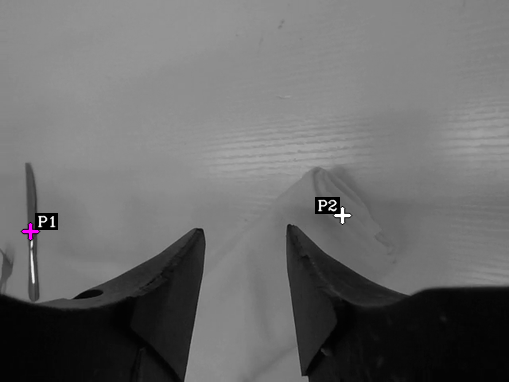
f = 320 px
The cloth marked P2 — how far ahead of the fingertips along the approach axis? The cloth marked P2 lies ahead of the gripper tips, along the gripper axis, by 0.043 metres.
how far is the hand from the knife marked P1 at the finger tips Measured from the fingertips, the knife marked P1 is 0.370 metres away.
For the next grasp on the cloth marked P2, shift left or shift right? The cloth marked P2 is positioned to the gripper's right.
